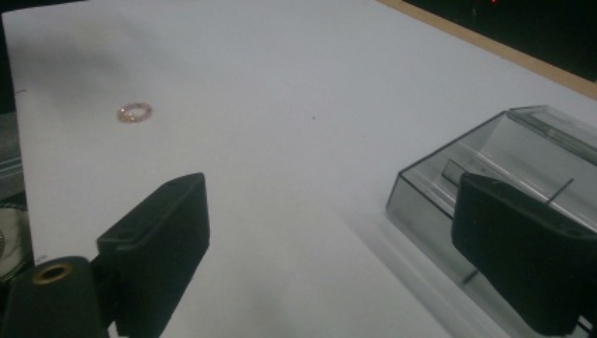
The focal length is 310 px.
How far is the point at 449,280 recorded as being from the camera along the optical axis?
0.595ft

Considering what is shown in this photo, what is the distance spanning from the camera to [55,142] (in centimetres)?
23.9

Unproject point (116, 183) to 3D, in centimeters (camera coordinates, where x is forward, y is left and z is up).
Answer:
(21.5, 12.8, -1.1)

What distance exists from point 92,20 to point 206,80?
0.712ft

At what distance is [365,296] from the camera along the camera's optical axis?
6.78 inches

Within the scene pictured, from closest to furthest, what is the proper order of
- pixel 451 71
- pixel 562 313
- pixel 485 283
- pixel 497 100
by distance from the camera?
pixel 562 313, pixel 485 283, pixel 497 100, pixel 451 71

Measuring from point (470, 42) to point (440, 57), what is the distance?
0.098 meters

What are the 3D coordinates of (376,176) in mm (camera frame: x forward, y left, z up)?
(236, -61, -6)

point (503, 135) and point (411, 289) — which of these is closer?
point (411, 289)

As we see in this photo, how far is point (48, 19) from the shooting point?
0.388m

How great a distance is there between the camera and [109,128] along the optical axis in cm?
25.4

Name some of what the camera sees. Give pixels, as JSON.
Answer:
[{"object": "box wall", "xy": [451, 190]}]

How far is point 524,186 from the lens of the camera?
233mm

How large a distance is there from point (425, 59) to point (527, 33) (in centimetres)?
163.8

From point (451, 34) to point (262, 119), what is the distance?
0.351m

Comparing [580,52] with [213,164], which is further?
[580,52]

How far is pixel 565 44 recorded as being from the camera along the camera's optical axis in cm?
142.9

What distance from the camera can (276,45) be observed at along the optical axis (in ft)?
1.247
